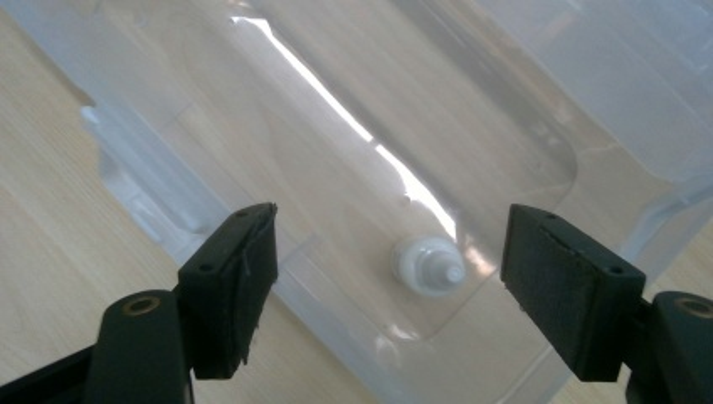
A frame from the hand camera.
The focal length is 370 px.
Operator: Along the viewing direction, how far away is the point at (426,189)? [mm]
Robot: Approximately 235 mm.
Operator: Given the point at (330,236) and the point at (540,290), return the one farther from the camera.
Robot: The point at (330,236).
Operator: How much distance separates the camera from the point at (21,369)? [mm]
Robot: Approximately 213 mm.
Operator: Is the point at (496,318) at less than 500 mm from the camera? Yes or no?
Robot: Yes.
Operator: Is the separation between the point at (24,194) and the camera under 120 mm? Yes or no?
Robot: No.
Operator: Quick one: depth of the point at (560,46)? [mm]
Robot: Approximately 249 mm.
